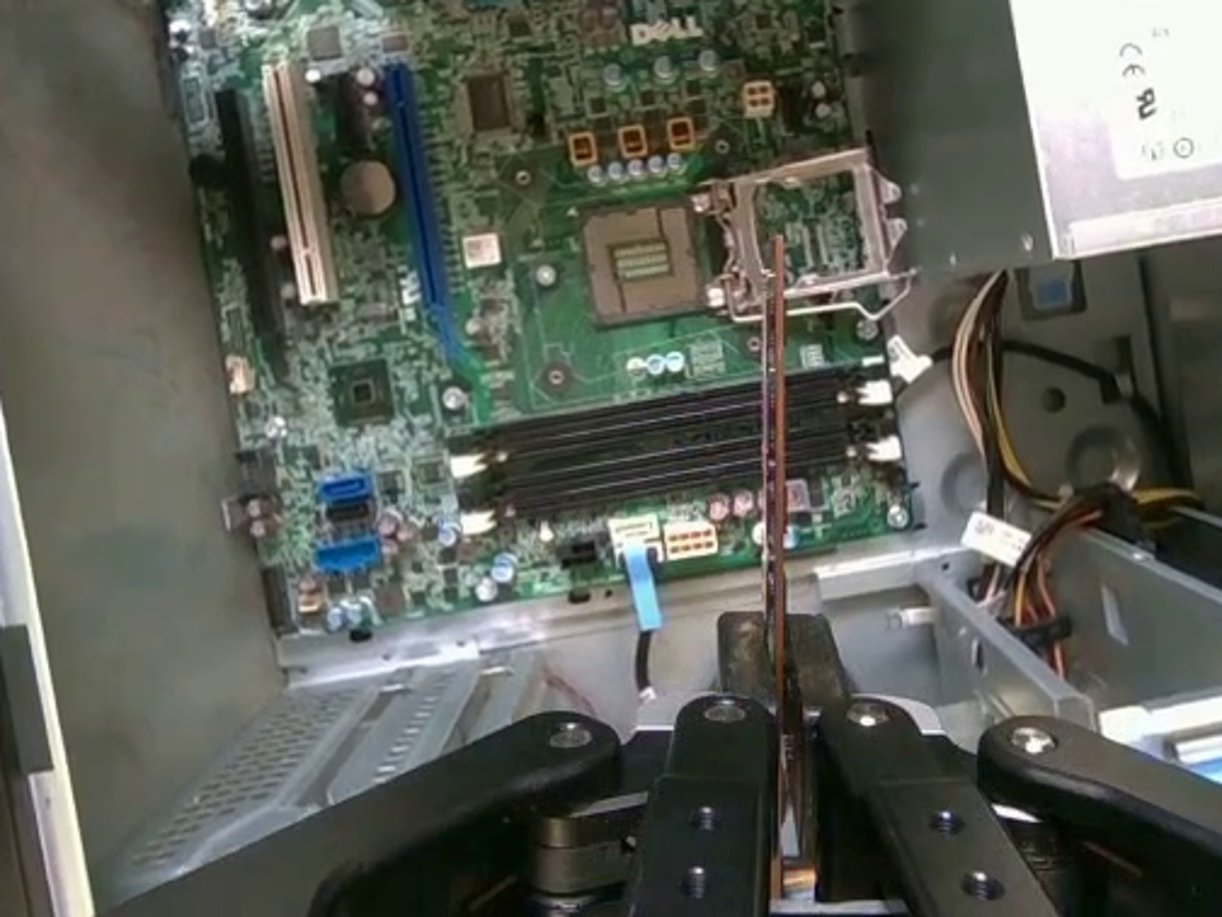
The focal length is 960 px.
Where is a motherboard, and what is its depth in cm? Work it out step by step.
Position in the image: (493, 202)
Opposite edges: (218, 315), (901, 232)
Size in the image = √((901 - 218)² + (315 - 232)²) = 688 px
Physical size ≈ 25.0 cm
Distance = focal length × physical size / size in the image = 960 × 25.0 / 688 = 34.9 cm
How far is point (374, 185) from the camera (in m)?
0.35
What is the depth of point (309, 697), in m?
0.35
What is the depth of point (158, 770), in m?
0.28
